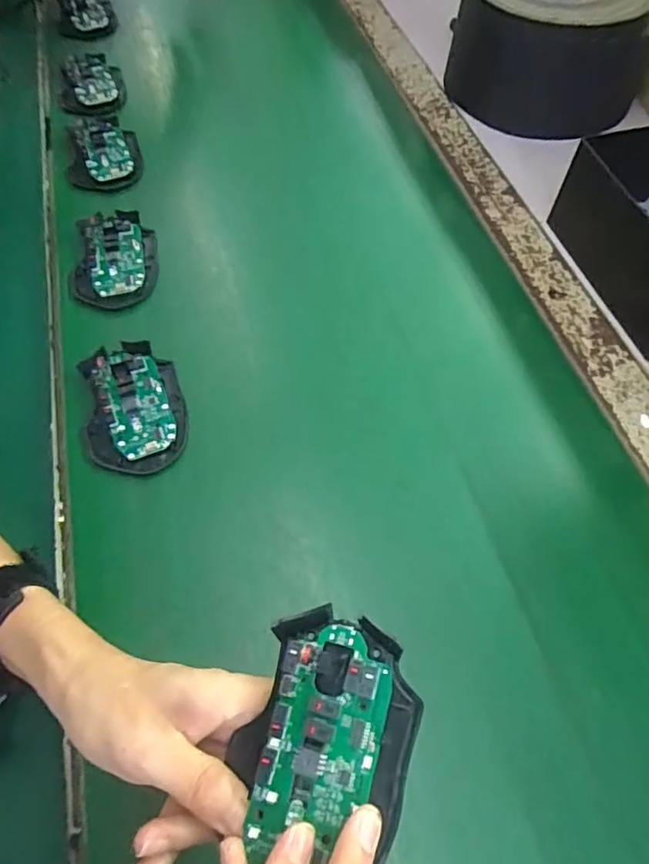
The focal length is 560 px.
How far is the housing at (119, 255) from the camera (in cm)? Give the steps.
Opposite edges: (115, 210), (115, 312)
Actual size ≈ 9.5 cm
Apparent size = 312 - 210 = 102 px
Depth = focal length * actual size / apparent size = 560 * 9.5 / 102 = 52.2 cm
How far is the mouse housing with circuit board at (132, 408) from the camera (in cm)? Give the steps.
Opposite edges: (133, 341), (132, 475)
Actual size ≈ 10.4 cm
Apparent size = sqrt((133 - 132)^2 + (475 - 341)^2) = 134 px
Depth = focal length * actual size / apparent size = 560 * 10.4 / 134 = 43.5 cm
